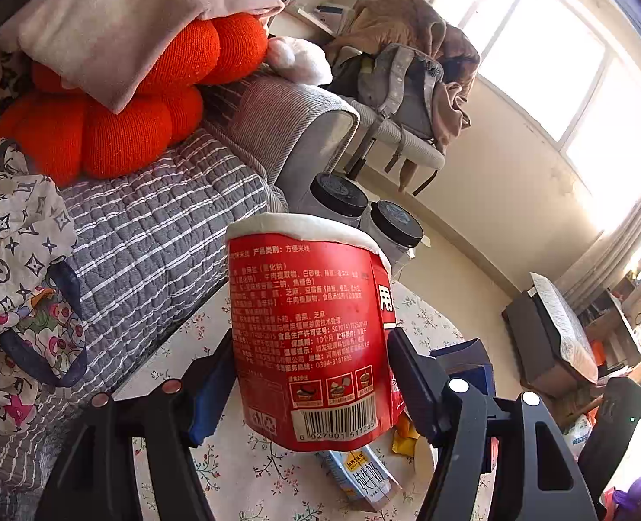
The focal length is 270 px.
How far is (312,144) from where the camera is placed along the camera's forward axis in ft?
1.267

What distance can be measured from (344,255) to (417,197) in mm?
1800

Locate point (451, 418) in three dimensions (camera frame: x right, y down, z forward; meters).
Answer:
(0.039, 0.047, 0.062)

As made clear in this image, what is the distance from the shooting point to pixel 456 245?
67.40 inches

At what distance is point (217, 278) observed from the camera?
34.9 cm

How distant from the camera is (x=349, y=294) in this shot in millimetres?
98

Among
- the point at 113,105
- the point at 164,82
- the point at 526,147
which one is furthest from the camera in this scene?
the point at 526,147

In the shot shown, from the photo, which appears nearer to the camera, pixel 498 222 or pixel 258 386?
pixel 258 386

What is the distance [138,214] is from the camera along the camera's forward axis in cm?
21.9

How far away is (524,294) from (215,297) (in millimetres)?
1629

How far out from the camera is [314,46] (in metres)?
0.324

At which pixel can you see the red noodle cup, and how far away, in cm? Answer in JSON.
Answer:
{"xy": [308, 327], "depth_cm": 8.9}

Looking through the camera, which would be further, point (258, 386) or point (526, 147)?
point (526, 147)

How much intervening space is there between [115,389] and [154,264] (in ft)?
0.510

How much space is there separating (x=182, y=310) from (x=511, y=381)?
1375 millimetres

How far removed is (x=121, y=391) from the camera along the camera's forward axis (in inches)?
7.74

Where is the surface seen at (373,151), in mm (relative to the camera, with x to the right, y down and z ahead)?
(365, -750, 1702)

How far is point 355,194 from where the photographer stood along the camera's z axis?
1.325 feet
